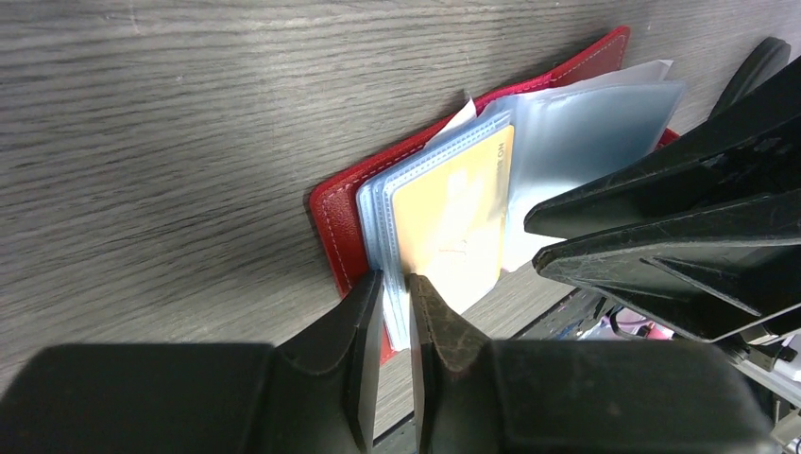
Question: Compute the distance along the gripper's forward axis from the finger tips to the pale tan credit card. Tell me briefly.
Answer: Roughly 1.7 centimeters ahead of the tips.

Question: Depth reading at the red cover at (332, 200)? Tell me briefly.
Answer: Roughly 11.9 centimeters from the viewpoint.

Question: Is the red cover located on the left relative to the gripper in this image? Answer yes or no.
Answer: yes

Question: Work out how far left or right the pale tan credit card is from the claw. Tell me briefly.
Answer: 2.0 centimeters right, approximately.

